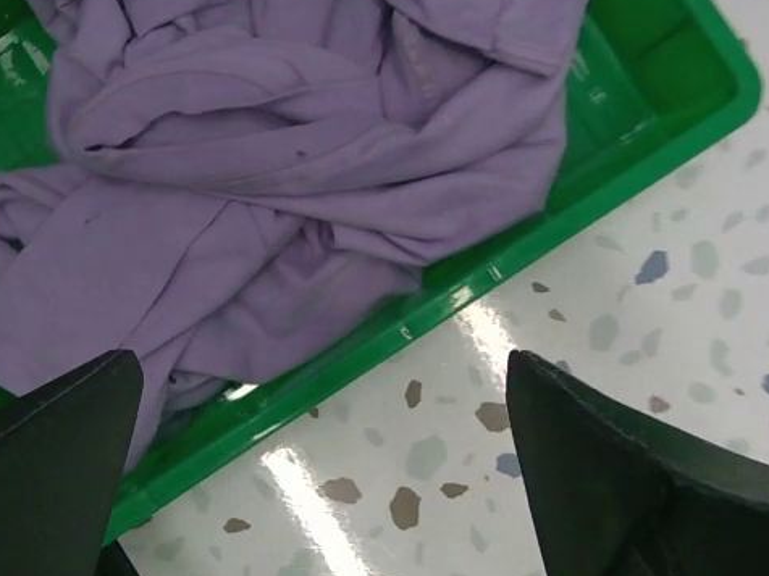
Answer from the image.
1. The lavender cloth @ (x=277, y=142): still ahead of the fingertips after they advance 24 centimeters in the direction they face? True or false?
false
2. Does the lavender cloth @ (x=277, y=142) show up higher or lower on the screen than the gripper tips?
higher
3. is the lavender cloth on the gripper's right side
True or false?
false
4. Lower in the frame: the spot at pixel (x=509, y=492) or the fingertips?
the spot at pixel (x=509, y=492)
